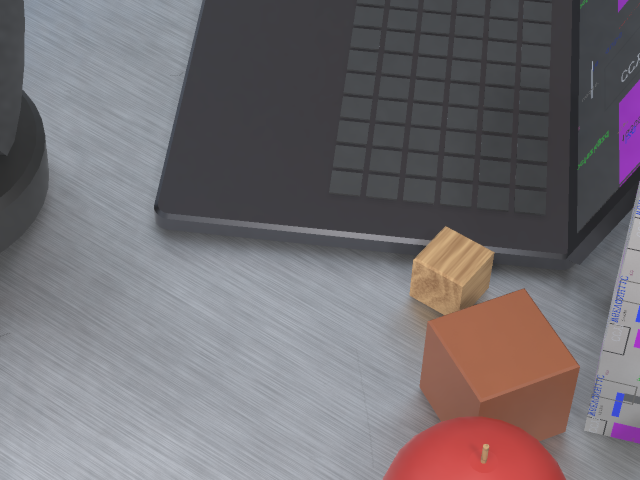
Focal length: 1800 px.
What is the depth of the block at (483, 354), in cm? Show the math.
Physical span ≈ 7.1 cm
Edge pixels: (425, 343), (578, 373)
Span in the image = √((578 − 425)² + (373 − 343)²) = 156 px
Distance = focal length × physical span ÷ span in the image = 1800 × 7.1 ÷ 156 = 81.9 cm
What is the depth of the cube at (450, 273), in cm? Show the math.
Physical span ≈ 3.8 cm
Edge pixels: (432, 307), (470, 239)
Span in the image = √((470 − 432)² + (307 − 239)²) = 78 px
Distance = focal length × physical span ÷ span in the image = 1800 × 3.8 ÷ 78 = 87.7 cm
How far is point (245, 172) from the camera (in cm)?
92.9
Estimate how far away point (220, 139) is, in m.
0.945
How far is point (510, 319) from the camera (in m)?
0.817
